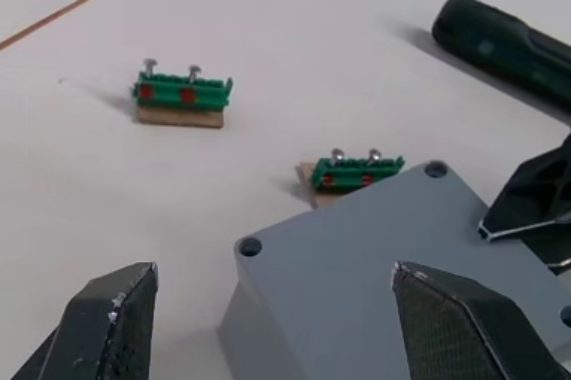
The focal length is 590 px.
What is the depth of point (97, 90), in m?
0.292
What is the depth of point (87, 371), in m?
0.065
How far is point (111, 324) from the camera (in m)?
0.072
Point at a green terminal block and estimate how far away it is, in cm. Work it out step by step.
Location: (191, 93)
Endpoints: (137, 81), (228, 95)
Span in pixels = √((228 − 137)² + (95 − 81)²) = 92 px
True span ≈ 4.5 cm
Depth = focal length × true span ÷ span in pixels = 590 × 4.5 ÷ 92 = 28.9 cm
